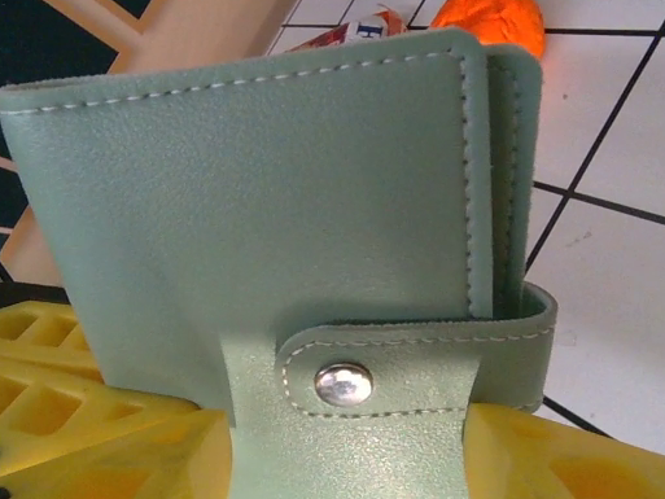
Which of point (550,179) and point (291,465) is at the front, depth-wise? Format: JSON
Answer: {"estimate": "point (291,465)"}
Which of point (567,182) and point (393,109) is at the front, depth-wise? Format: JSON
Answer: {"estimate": "point (393,109)"}
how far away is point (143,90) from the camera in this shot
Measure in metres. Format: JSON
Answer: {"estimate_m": 0.070}
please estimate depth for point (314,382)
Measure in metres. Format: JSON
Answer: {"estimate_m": 0.087}
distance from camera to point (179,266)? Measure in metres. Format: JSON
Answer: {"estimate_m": 0.082}
